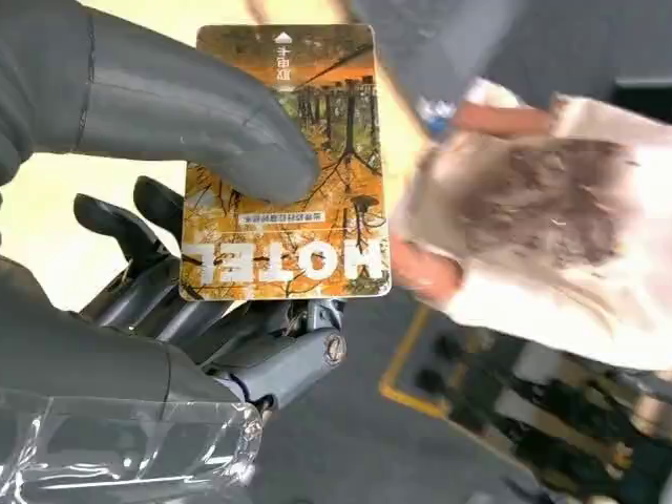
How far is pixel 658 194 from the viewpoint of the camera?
2.223ft

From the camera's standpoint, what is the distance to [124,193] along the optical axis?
0.38m

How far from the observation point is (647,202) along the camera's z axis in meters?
0.68

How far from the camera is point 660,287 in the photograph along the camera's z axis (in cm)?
67.6

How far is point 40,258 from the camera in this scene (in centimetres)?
35.0

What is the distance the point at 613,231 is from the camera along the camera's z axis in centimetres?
69.7

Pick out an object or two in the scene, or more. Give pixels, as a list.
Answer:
- card (339, 194)
